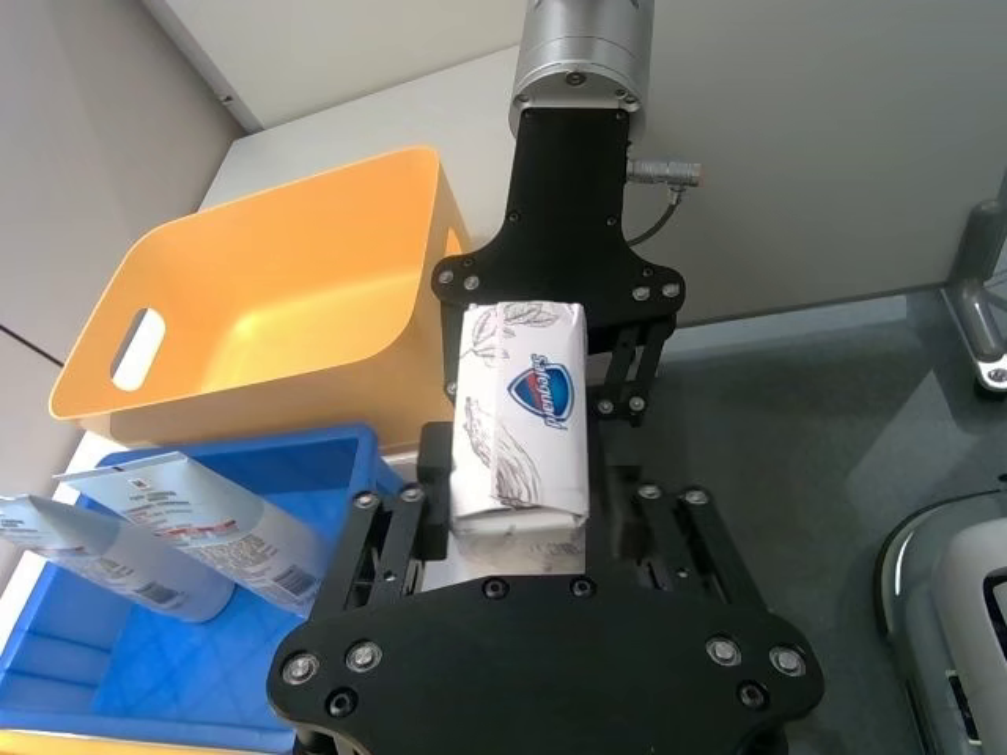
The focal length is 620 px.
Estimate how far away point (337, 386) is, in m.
0.407
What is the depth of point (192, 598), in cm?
44.7
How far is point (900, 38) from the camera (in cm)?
82.7
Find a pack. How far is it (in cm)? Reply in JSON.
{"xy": [523, 412], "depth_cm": 15.0}
